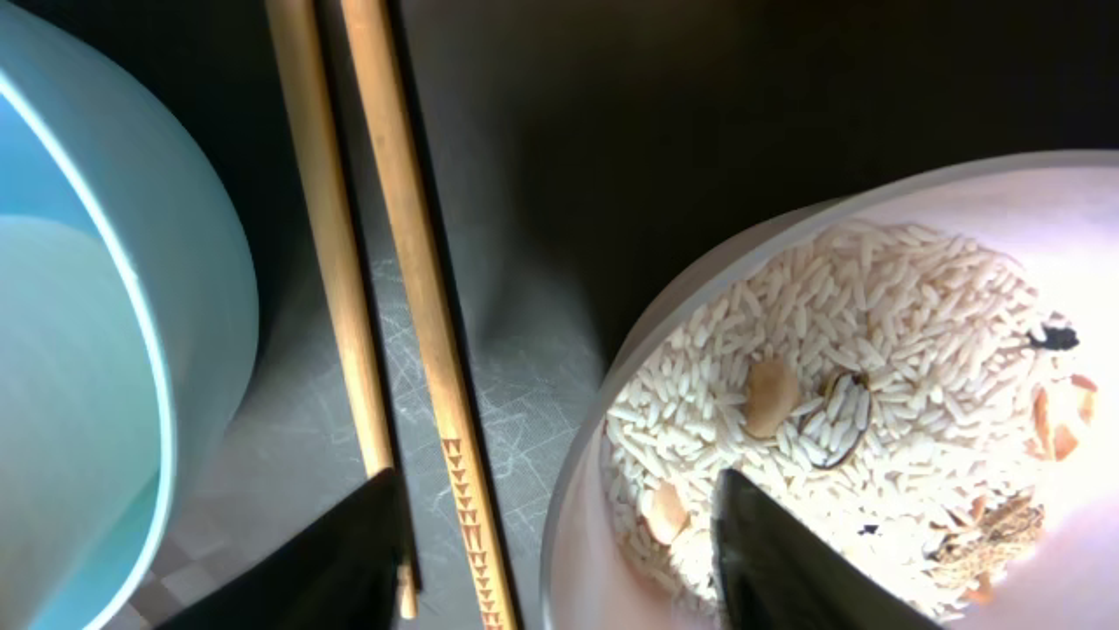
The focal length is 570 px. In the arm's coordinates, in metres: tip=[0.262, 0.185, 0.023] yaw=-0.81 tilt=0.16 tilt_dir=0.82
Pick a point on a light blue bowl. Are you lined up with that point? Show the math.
Light blue bowl: pixel (107, 174)
Where the gripper would land: (555, 429)
Gap right in the picture: about -0.058 m
Gap up in the picture: about 0.057 m
Picture right, in the arm's axes = (cos(yaw), sin(yaw)) = (cos(-0.81), sin(-0.81)) = (0.689, -0.724)
Picture up, in the arm's axes = (-sin(yaw), cos(yaw)) = (0.724, 0.689)
Move = gap right * picture right + gap up * picture up = -0.058 * (0.689, -0.724) + 0.057 * (0.724, 0.689) = (0.001, 0.081) m
Target = tip + move = (0.262, 0.185) + (0.001, 0.081) = (0.263, 0.266) m
Distance to move = sqrt(0.001^2 + 0.081^2) = 0.081 m
Lined up (within 0.02 m)? 0.081 >= 0.02, so no
